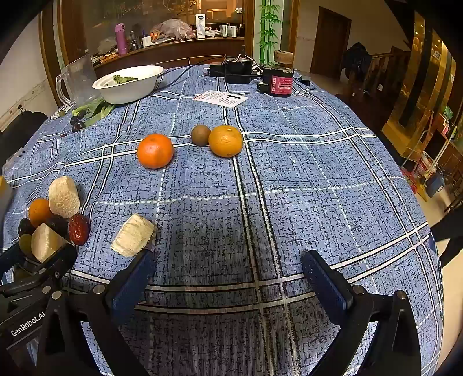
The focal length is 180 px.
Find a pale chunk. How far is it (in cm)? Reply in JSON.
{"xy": [133, 235], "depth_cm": 10.0}
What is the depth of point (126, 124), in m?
0.217
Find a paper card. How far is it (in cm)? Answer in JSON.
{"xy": [221, 99], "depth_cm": 26.1}
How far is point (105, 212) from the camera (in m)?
0.132
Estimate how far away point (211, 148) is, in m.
0.165
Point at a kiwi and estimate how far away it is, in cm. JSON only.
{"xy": [200, 134], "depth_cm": 17.1}
